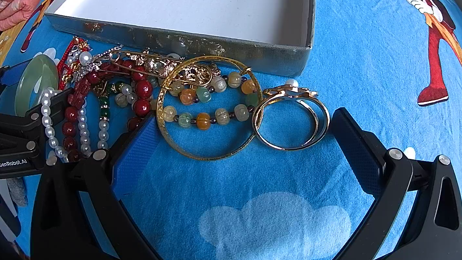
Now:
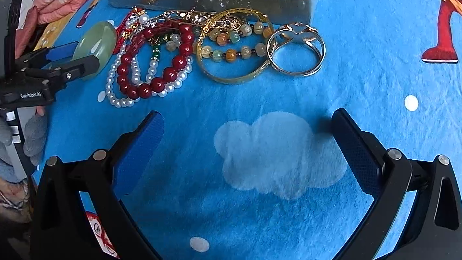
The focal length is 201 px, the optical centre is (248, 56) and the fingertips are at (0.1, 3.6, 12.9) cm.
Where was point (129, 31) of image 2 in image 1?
[71, 72]
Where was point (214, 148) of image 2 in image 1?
[201, 236]
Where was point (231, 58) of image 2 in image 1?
[204, 127]
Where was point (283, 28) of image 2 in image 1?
[275, 93]
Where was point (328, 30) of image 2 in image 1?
[320, 75]
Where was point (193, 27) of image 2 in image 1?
[148, 76]
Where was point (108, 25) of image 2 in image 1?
[47, 62]
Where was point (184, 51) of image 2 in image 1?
[140, 111]
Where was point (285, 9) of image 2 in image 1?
[271, 59]
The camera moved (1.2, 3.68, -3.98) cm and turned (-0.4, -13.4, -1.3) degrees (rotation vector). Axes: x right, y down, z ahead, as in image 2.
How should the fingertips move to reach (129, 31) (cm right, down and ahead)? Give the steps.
Same point in image 1: (71, 72)
Lens distortion: too large to triangulate
Depth by eye ≈ 19.7 cm
Right of the camera ≈ -13.4 cm
Down from the camera ≈ -2.8 cm
From the fingertips = (right, down, depth) - fingertips = (-13.4, -2.8, 19.7) - (0.1, 3.6, 12.9) = (-13.5, -6.4, 6.8) cm
Between the fingers? no
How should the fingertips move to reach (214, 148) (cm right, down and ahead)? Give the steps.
Same point in image 1: (201, 236)
Lens distortion: too large to triangulate
Depth by eye ≈ 11.8 cm
Right of the camera ≈ -2.2 cm
Down from the camera ≈ 5.9 cm
From the fingertips = (right, down, depth) - fingertips = (-2.2, 5.9, 11.8) - (0.1, 3.6, 12.9) = (-2.3, 2.3, -1.1) cm
Between the fingers? no
